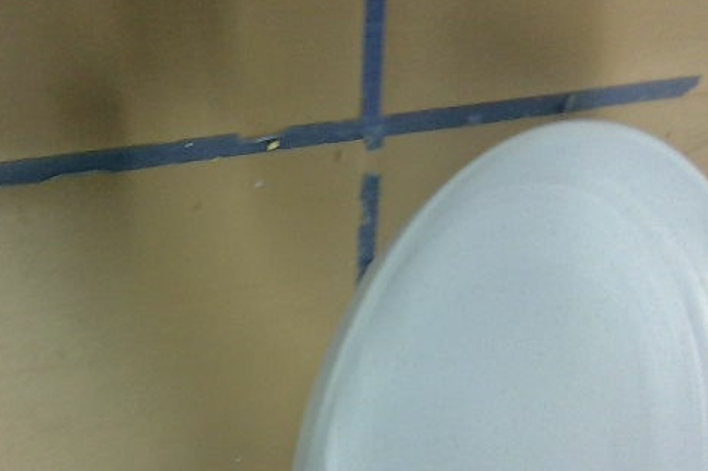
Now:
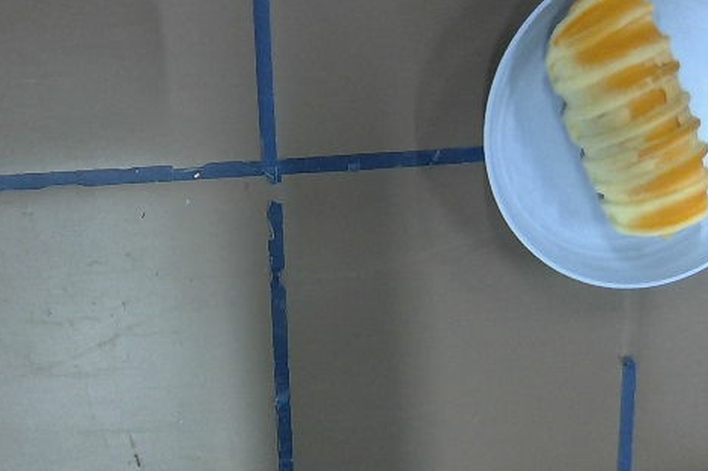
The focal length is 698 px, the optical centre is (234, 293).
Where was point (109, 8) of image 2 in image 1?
out of view
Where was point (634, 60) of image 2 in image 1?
out of view
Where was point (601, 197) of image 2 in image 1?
out of view
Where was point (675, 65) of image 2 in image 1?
out of view
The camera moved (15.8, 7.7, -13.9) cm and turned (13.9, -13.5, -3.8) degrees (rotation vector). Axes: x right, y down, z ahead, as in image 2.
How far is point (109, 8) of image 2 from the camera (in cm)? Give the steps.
In image 1: out of view, so can't triangulate
Estimated depth: about 42.6 cm
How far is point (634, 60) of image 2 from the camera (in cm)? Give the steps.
In image 1: out of view, so can't triangulate
Estimated depth: about 39.5 cm
